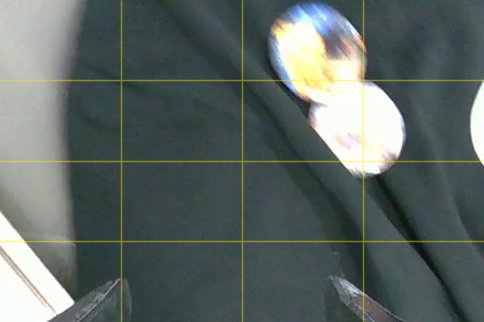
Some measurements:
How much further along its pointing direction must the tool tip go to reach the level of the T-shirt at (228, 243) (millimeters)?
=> 81 millimeters along the approach axis.
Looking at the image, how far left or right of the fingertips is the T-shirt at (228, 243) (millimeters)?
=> Looks like 2 millimeters to the right.
